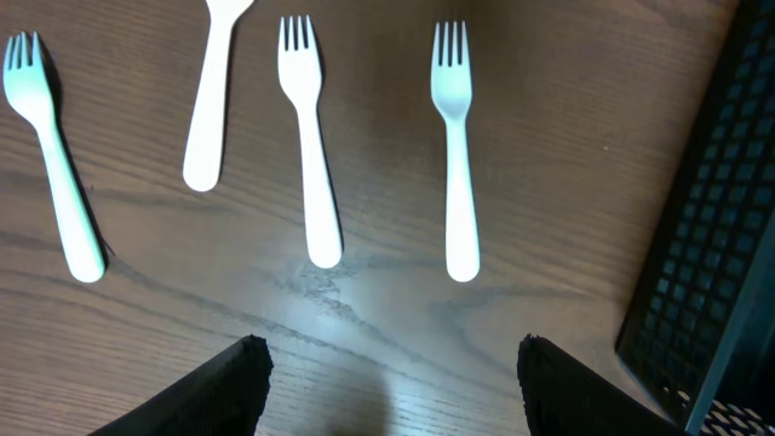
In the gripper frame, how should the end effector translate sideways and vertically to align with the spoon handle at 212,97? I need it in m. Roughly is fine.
0.11 to the left / 0.03 up
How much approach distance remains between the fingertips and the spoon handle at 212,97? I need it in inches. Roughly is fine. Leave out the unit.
7
